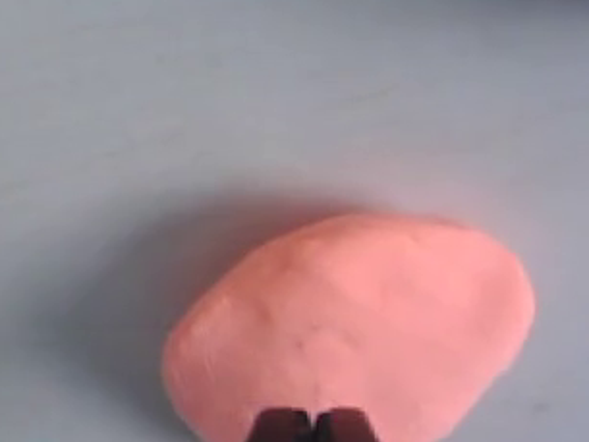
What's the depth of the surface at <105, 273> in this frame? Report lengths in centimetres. 14.8
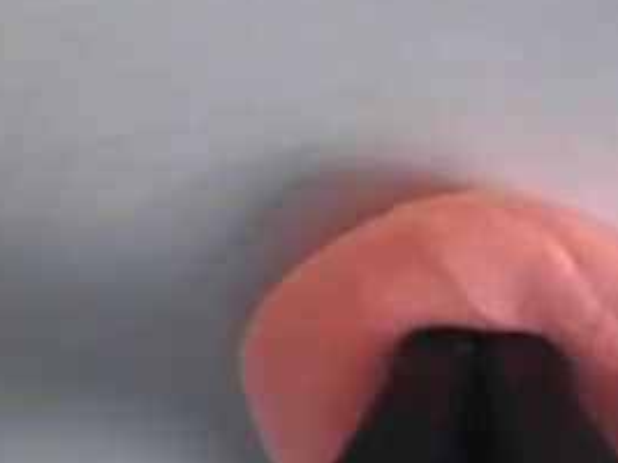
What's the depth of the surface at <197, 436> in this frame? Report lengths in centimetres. 14.4
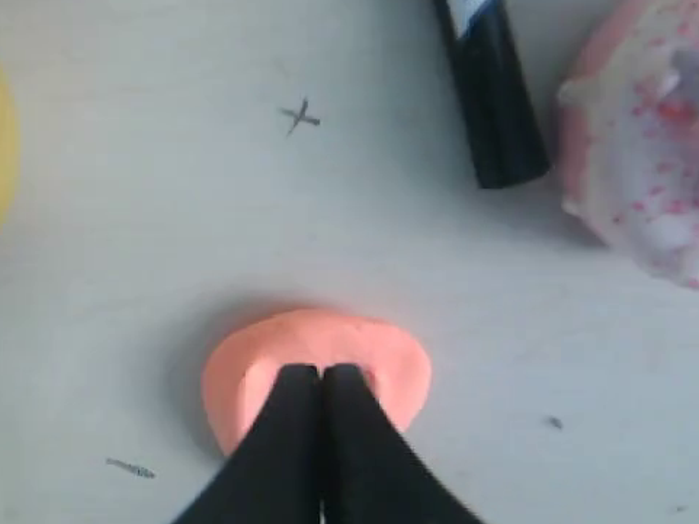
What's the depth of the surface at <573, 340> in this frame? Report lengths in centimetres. 19.4
